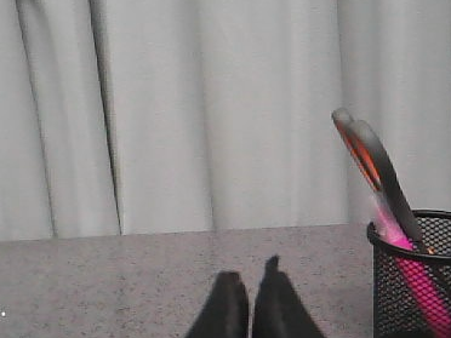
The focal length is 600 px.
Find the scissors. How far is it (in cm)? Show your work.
Location: (364, 144)
Edge pixels: (342, 108), (422, 245)
Span in the image = sqrt((422 - 342)^2 + (245 - 108)^2) = 159 px
Physical span ≈ 10.9 cm
Depth = focal length * physical span / span in the image = 600 * 10.9 / 159 = 41.1 cm
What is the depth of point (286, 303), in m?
0.096
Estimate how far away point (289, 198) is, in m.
0.694
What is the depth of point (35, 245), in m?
0.652
